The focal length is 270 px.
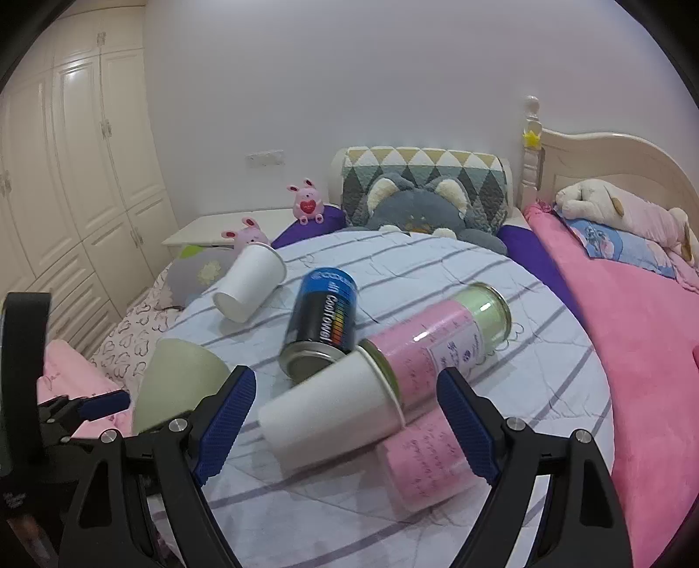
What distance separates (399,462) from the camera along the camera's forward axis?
13.2 centimetres

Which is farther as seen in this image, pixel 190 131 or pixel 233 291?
pixel 190 131

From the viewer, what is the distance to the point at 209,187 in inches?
58.01

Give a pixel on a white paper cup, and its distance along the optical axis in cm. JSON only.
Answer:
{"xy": [332, 411], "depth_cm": 15.9}

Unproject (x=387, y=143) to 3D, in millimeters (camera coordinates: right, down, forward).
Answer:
(187, -696, 1050)

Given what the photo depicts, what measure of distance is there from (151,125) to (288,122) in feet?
3.82

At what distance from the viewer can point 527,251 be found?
67.7 cm

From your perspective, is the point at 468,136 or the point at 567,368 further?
the point at 468,136

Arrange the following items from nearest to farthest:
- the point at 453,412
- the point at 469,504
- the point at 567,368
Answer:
1. the point at 453,412
2. the point at 469,504
3. the point at 567,368

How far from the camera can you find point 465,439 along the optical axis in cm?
8.1

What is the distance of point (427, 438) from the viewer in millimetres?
137

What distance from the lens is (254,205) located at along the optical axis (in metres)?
1.48

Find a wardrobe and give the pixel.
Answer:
[74, 175]

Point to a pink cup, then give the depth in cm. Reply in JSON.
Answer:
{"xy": [428, 463], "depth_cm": 12.6}

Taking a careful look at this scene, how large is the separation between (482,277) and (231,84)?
4.988ft

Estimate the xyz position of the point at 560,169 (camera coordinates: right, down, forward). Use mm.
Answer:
(946, -572, 801)

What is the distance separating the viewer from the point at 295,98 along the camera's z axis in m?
1.01

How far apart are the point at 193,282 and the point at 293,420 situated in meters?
1.11

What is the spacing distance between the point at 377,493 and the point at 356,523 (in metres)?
0.03

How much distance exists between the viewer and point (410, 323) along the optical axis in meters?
0.21
